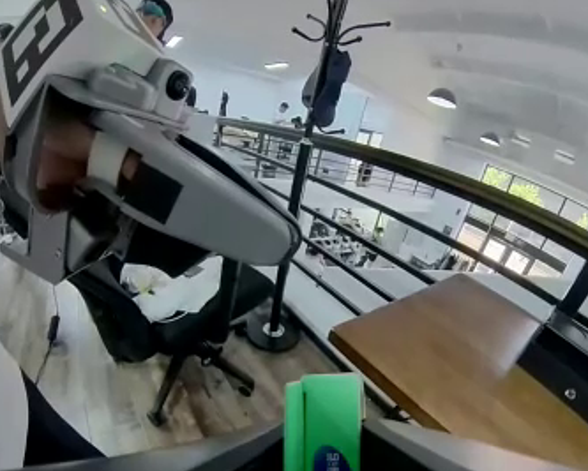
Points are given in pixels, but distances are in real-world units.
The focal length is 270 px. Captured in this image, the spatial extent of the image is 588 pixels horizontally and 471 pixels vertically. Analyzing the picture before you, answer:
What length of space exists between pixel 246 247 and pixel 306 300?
4.719ft

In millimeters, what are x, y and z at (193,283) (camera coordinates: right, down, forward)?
(-352, 155, 911)

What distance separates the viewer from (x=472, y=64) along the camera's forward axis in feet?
13.01

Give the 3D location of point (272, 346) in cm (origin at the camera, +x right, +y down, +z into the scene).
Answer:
(-12.0, 55.5, 127.8)

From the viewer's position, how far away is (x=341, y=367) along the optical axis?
121.8 cm

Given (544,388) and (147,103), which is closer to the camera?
(147,103)

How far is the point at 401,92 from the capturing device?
5249 millimetres

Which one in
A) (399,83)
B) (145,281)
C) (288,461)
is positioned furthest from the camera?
(399,83)

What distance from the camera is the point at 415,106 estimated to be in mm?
5353

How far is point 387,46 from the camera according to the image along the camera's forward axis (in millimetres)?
4691

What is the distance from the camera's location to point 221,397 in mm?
979

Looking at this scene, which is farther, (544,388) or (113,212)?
(544,388)

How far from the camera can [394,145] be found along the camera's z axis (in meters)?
5.77

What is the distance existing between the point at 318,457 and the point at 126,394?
122.6cm

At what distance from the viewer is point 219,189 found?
0.12 metres

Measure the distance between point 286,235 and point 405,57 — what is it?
245.12 inches

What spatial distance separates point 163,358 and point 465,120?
678.9 cm

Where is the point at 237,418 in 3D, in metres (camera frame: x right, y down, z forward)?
(-0.249, 0.705, 0.898)

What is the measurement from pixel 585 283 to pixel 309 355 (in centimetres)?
122.0

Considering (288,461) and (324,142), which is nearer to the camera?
(288,461)

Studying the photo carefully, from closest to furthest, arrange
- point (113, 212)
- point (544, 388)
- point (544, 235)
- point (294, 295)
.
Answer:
point (113, 212), point (544, 388), point (544, 235), point (294, 295)

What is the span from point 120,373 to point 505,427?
1.34 metres

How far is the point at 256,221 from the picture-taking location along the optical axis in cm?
12.1
